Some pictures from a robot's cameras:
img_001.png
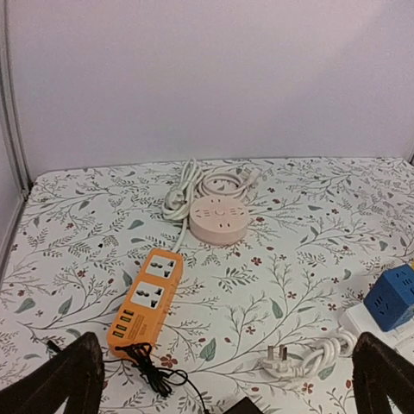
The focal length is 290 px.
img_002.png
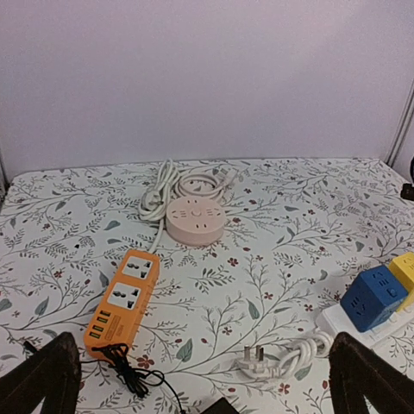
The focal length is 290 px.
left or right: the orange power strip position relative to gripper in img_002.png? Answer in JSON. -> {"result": "left"}
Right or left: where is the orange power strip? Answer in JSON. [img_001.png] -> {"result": "left"}
